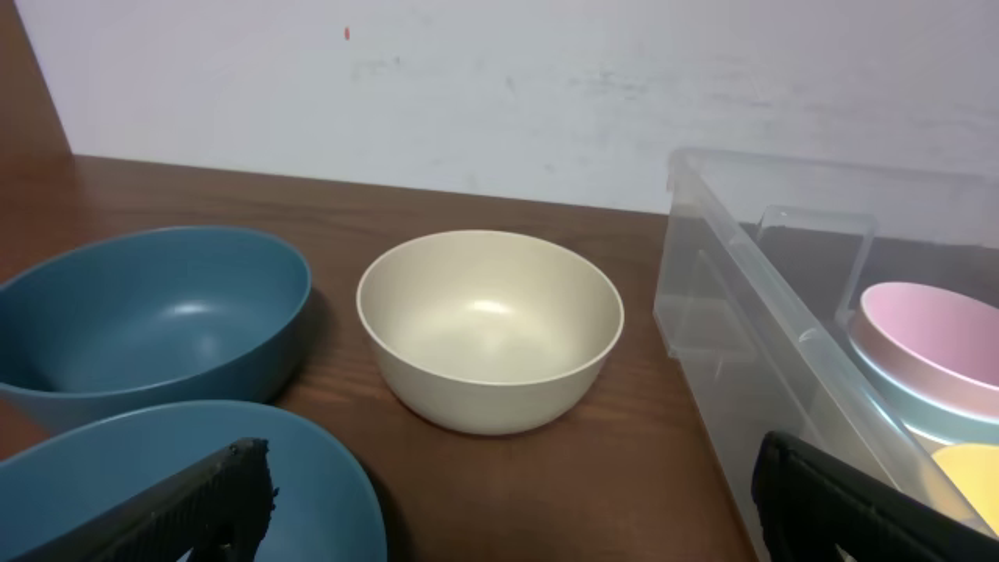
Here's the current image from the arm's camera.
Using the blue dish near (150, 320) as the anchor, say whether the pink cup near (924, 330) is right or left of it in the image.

right

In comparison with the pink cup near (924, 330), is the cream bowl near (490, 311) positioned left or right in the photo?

left

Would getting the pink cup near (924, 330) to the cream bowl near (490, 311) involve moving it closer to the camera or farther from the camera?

farther

